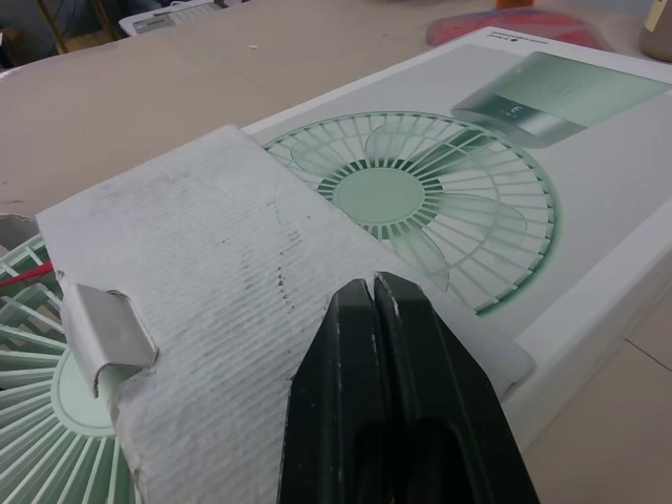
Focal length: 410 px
Of the point at column 275, row 189 and the point at column 597, row 251, the shallower in depth is the point at column 597, row 251.
Measured point to point, the point at column 597, row 251 and the point at column 437, row 32 are 16.7 inches apart.
Between the point at column 437, row 32 and the point at column 202, row 426, the more distant from the lens is the point at column 437, row 32.
The depth of the point at column 246, row 427 is 3.4 inches.
From the camera, the point at column 563, row 156 is more distant than the point at column 354, row 303 by 2.7 inches.
